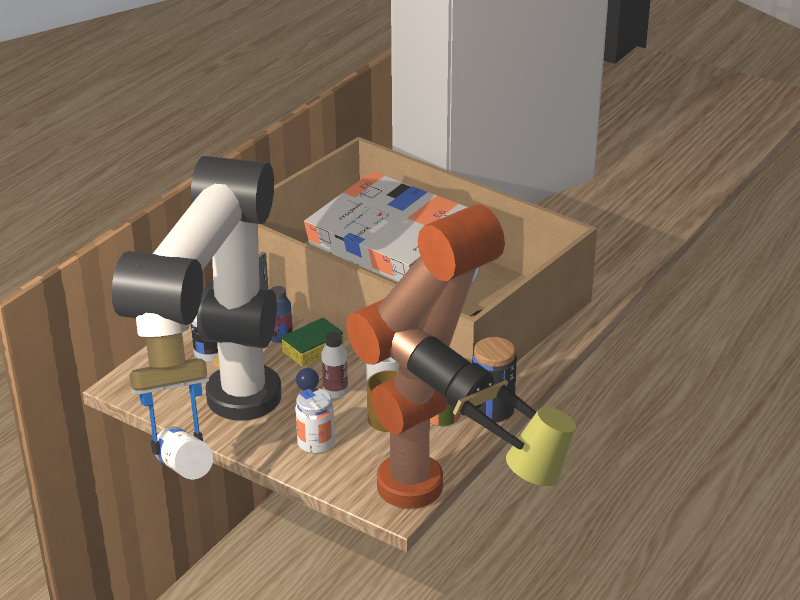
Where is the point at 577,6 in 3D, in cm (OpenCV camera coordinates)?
(36.7, -60.6, 307.9)

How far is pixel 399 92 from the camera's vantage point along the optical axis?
3.12 metres

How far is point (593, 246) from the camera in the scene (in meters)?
2.88

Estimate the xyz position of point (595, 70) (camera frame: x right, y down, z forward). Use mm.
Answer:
(420, -493, 3203)

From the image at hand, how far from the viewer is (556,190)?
330.8 cm

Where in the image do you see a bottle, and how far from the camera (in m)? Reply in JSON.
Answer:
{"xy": [184, 453], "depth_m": 2.299}

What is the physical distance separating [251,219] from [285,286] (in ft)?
1.50

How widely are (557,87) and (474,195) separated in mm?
328

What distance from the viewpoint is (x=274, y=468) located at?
2551mm

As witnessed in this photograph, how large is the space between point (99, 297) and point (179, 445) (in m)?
0.74

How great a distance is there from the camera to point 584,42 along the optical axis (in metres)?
3.14

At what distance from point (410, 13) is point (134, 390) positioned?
1064mm

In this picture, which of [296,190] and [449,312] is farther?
[296,190]

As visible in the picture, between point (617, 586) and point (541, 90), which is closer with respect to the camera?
point (541, 90)

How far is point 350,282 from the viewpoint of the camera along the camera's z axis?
277.7cm

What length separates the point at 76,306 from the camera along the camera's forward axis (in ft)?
9.55

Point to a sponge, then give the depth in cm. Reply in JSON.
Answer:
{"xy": [308, 341], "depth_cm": 279.3}

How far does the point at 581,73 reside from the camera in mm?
3180

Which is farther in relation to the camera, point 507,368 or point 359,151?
point 359,151
